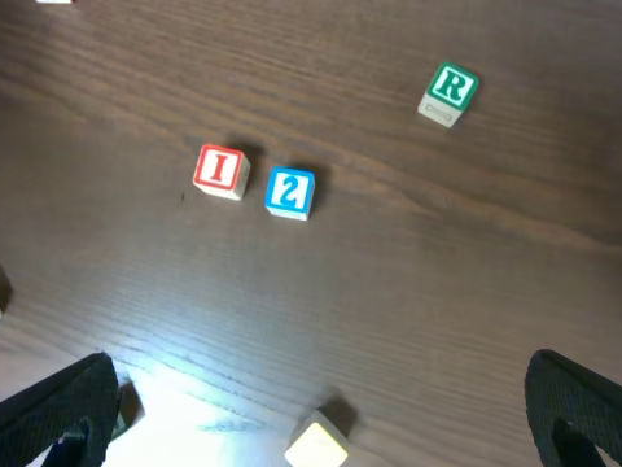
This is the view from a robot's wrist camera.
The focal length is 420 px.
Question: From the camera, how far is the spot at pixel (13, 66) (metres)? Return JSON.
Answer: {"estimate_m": 0.346}

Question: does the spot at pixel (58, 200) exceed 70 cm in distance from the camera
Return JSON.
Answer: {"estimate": false}

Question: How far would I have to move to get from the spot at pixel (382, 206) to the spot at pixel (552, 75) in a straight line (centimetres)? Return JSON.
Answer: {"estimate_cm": 17.1}

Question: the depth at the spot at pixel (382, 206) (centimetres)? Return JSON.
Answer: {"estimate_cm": 31.8}

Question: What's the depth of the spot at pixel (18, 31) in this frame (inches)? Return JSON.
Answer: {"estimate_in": 13.8}

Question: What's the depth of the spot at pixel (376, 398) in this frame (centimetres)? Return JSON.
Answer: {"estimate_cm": 29.9}

